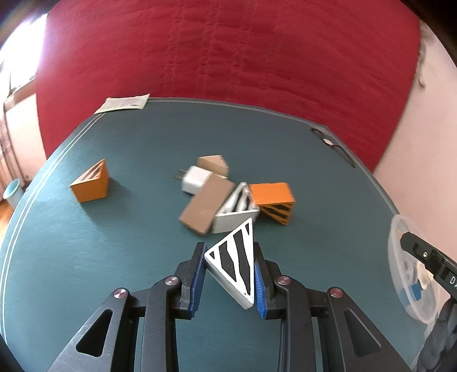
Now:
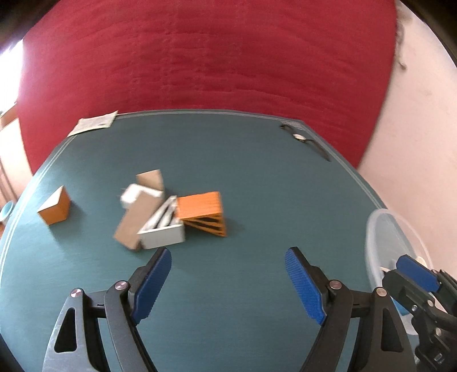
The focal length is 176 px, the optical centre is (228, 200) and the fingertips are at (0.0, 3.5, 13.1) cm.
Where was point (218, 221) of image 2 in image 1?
[288, 210]
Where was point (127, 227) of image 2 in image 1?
[197, 209]
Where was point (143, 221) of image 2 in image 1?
[218, 204]
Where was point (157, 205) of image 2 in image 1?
[231, 189]
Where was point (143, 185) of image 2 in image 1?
[205, 169]
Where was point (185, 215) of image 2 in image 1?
[261, 201]
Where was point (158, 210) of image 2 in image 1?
[232, 194]
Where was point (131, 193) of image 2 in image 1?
[194, 175]
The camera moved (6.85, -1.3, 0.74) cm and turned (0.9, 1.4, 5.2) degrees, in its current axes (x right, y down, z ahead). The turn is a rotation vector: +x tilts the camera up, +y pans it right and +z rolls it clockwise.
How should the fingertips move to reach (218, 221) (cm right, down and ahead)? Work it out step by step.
In image 1: (288, 210)
Lens distortion: small
With the camera's turn undone = (288, 210) rotated by (-0.9, -1.4, -5.2) degrees = (284, 207)
Disparity in x = 284 - 218 = 66 px
Pixels from centre = 284 - 228 = 56 px
Depth = (focal length · move right - pixels from centre · move ahead) / disparity = (176 · 6.85 - 56 · 0.74) / 66 = (1205.6 - 41.44) / 66 = 1164.16 / 66 = 17.6 cm
Right of the camera = (x - centre x) · depth / focal length = (218 - 228) · 17.6 / 176 = -1.0 cm
Down from the camera = (y - centre y) · depth / focal length = (221 - 200) · 17.6 / 176 = 2.1 cm
Offset = (right, down, depth) - fingertips = (-1.0, 2.1, 17.6) - (0.0, 3.5, 13.1) = (-1.0, -1.4, 4.5) cm
Between the fingers? no
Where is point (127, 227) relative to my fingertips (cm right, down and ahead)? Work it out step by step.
In image 1: (197, 209)
Lens distortion: too large to triangulate
Estimated depth ≈ 15.4 cm
Right of the camera ≈ -10.2 cm
Down from the camera ≈ 2.7 cm
Offset = (right, down, depth) - fingertips = (-10.2, 2.7, 15.4) - (0.0, 3.5, 13.1) = (-10.2, -0.8, 2.3) cm
Between the fingers? no
